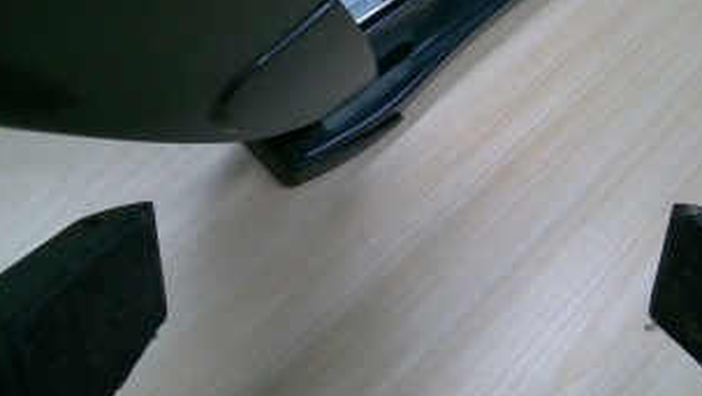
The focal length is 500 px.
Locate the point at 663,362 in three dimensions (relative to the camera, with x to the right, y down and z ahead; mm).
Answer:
(111, 58, 170)

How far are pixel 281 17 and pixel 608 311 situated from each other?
152 mm

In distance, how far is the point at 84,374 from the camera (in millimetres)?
71

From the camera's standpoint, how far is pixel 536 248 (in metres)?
0.180

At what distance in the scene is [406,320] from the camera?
16.6 centimetres

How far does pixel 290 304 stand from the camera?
164mm

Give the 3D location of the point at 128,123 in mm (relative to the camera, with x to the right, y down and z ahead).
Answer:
(-38, -13, 89)

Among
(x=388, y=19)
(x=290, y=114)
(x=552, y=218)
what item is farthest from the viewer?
(x=552, y=218)

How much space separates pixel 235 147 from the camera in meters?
0.181

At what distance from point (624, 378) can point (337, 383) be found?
0.100 meters

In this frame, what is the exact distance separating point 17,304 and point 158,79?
40mm

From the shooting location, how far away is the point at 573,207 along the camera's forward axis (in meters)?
0.188

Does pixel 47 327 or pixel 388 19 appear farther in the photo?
pixel 388 19

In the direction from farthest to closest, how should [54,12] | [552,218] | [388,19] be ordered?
[552,218], [388,19], [54,12]

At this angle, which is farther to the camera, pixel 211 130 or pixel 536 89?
pixel 536 89

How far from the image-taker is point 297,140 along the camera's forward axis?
17.0cm

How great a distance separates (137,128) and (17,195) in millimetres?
103

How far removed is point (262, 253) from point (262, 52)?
0.087 metres

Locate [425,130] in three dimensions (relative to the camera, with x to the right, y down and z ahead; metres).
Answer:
(0.028, -0.025, 0.192)

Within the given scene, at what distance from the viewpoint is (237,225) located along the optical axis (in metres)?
0.171

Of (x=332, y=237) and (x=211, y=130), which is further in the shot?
(x=332, y=237)

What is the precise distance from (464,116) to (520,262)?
0.197 feet

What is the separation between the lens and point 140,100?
8.6 centimetres
